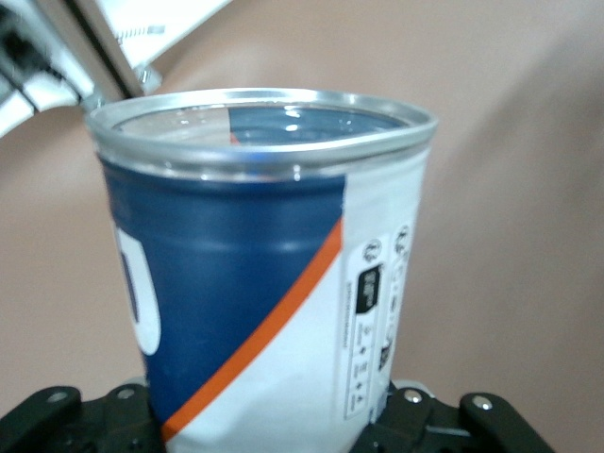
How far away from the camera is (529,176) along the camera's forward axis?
0.397 metres

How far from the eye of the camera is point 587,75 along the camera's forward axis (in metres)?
0.442

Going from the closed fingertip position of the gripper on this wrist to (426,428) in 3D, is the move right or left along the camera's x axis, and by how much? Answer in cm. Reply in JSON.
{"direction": "right", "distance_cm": 4.3}

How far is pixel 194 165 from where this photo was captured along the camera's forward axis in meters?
0.061

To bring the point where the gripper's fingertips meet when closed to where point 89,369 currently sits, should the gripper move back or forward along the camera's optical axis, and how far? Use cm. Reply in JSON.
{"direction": "forward", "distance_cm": 15.2}

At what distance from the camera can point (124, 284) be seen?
33.9 centimetres

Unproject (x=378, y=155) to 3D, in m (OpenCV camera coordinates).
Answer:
(0.014, -0.014, 0.069)

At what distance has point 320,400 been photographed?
0.275ft

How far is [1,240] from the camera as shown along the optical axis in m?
0.342

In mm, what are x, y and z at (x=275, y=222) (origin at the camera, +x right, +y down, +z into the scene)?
(-5, -1, 66)

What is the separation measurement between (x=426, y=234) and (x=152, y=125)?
311mm

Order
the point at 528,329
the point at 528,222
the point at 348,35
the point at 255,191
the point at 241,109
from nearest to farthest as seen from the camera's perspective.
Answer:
the point at 255,191, the point at 241,109, the point at 528,329, the point at 528,222, the point at 348,35

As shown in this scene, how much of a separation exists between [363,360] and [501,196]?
14.36 inches

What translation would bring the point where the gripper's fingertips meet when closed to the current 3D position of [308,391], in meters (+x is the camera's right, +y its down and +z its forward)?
(0.011, -0.026, -0.083)

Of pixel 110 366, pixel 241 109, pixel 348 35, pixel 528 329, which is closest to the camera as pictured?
pixel 241 109

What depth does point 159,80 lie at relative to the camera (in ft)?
1.312

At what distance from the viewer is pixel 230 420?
0.272 ft

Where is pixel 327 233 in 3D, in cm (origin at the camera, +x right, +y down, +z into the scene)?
(0.4, 0.1, 7.0)

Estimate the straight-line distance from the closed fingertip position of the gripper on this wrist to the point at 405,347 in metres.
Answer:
0.207

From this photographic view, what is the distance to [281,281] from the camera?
0.071 metres

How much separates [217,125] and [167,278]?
6.9 centimetres

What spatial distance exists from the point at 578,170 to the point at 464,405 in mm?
409

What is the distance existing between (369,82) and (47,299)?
0.397 m

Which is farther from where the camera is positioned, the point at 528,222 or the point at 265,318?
the point at 528,222

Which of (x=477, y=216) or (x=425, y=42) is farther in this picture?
(x=425, y=42)

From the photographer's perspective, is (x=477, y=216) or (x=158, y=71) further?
(x=158, y=71)
